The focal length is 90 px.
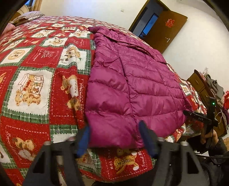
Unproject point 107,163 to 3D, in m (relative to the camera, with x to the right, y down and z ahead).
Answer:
(-0.011, 0.096, 0.105)

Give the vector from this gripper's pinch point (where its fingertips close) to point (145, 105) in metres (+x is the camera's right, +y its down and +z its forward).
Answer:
(0.059, -0.022, 0.033)

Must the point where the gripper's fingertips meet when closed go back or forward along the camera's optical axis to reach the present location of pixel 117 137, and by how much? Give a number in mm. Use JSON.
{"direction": "back", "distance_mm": 25}

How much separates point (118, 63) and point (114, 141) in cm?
16.5

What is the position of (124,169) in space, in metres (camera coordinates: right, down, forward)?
(0.015, 0.113, 0.106)

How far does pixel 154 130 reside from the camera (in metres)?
0.14

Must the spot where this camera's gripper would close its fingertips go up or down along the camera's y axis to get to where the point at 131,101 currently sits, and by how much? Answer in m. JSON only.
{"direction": "up", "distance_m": 0.029}

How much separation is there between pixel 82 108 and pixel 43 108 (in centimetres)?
5.9

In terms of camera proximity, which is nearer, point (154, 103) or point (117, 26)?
point (154, 103)

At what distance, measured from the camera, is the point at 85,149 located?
2.86 inches

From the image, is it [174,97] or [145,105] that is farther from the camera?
[174,97]

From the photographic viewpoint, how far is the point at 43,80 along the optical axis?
10.3 cm

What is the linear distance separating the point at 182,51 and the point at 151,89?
2368 mm

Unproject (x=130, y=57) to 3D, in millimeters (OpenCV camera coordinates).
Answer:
(45, -120, 238)

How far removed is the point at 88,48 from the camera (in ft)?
0.67

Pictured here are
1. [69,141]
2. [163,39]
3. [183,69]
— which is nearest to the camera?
[69,141]

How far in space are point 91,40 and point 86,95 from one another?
23.2 centimetres

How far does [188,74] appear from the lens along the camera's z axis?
1.44 m

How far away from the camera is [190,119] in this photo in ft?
0.82

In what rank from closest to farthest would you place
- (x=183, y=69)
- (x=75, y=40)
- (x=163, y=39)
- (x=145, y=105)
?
(x=145, y=105) < (x=75, y=40) < (x=183, y=69) < (x=163, y=39)

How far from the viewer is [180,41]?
1.46m

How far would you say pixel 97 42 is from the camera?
21.9 centimetres

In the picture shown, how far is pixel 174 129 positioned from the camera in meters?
0.19

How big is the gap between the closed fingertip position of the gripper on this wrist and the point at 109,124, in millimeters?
20

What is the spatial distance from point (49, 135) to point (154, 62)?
0.41 metres

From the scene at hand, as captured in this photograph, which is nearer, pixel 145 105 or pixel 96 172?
pixel 96 172

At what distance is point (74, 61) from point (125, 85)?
4.25 inches
